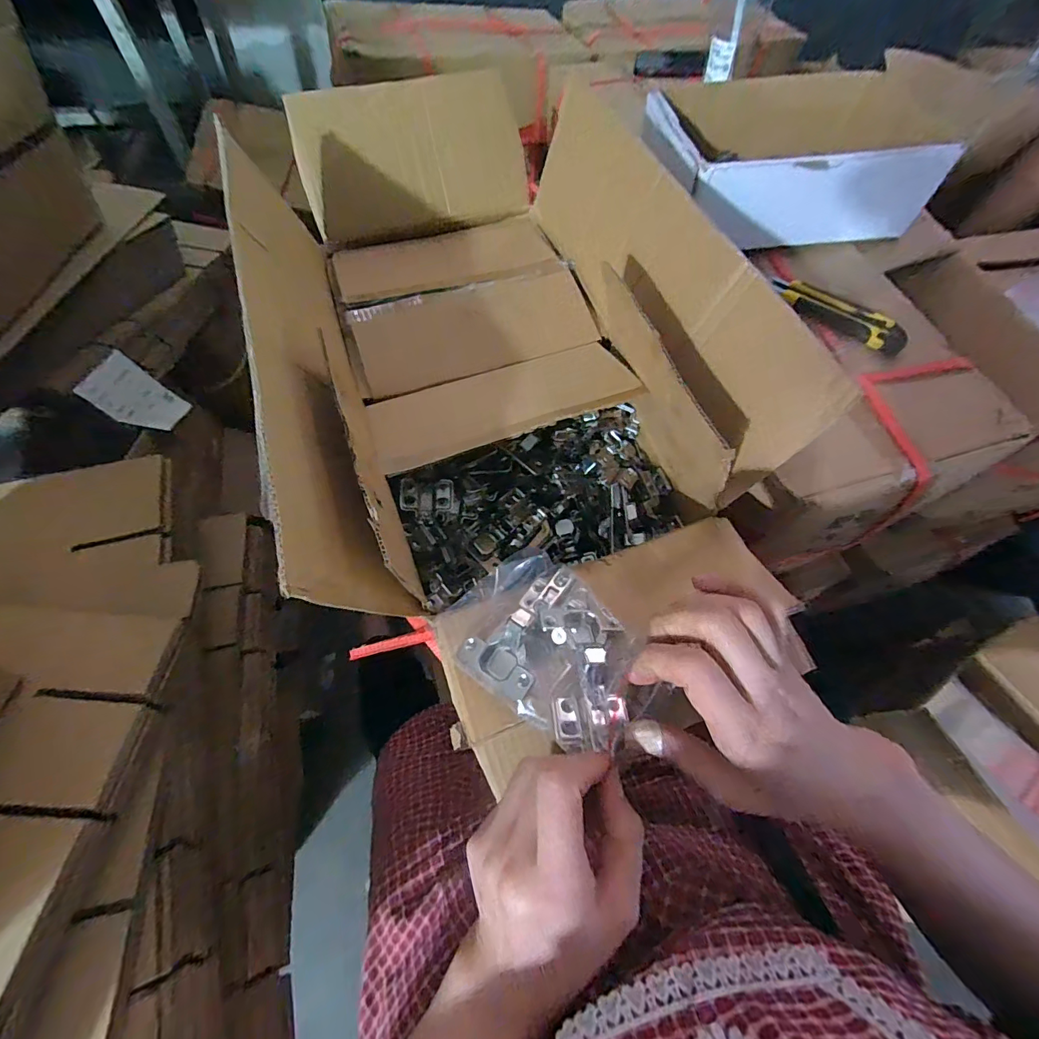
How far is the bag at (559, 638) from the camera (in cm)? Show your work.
Edge pixels: (457, 601), (620, 743)
True span ≈ 15.5 cm
Apparent span = √((620 - 457)² + (743 - 601)²) = 216 px
Focal length ≈ 450 px
Distance from the camera = focal length · true span / apparent span = 450 · 15.5 / 216 = 32.3 cm
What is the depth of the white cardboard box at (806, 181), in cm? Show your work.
Edge pixels: (641, 130), (941, 185)
True span ≈ 35.8 cm
Apparent span = √((941 - 641)² + (185 - 130)²) = 305 px
Distance from the camera = focal length · true span / apparent span = 450 · 35.8 / 305 = 52.8 cm
